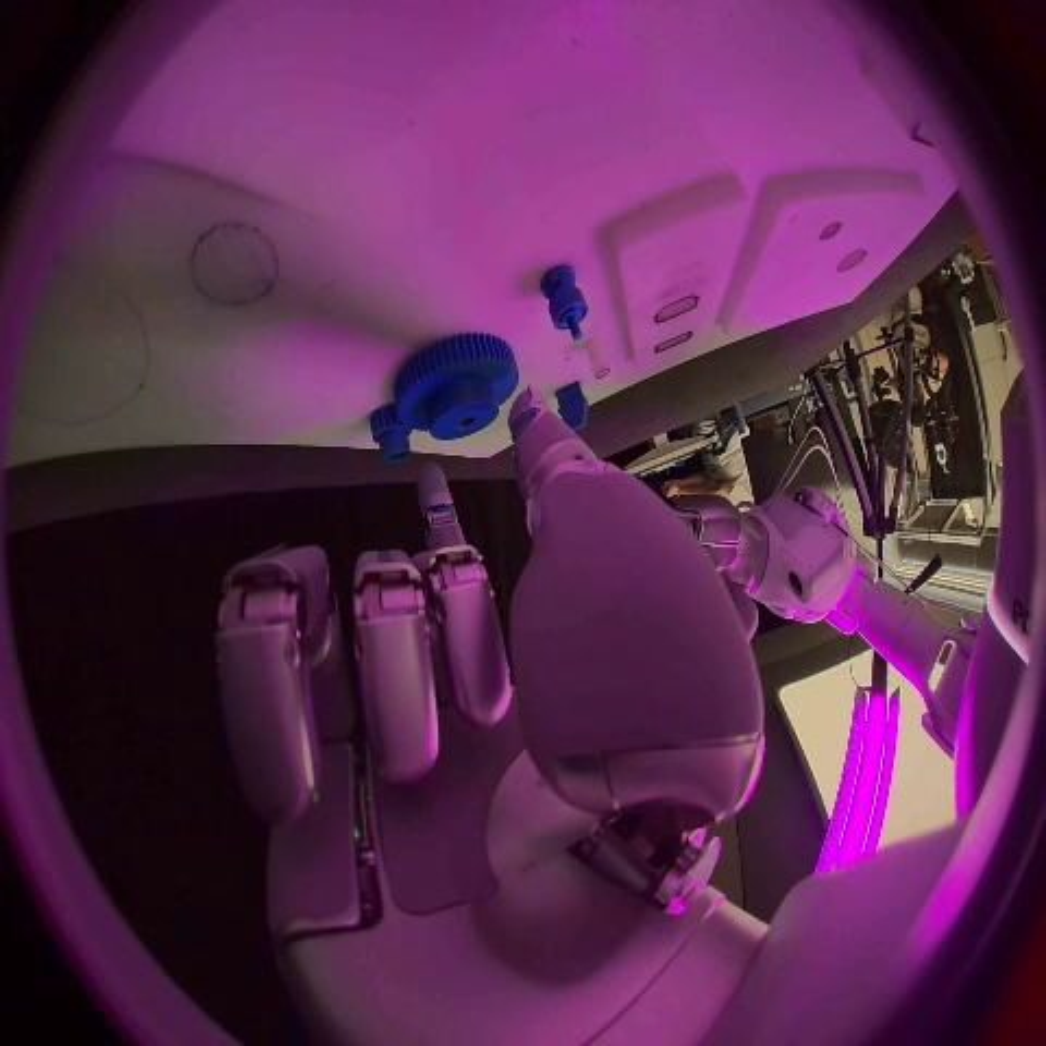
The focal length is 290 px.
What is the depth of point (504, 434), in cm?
26.0
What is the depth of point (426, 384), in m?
0.116
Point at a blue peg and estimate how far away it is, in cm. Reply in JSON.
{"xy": [567, 295], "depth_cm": 9.2}
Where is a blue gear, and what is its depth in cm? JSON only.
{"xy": [454, 391], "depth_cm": 12.2}
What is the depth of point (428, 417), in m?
0.133
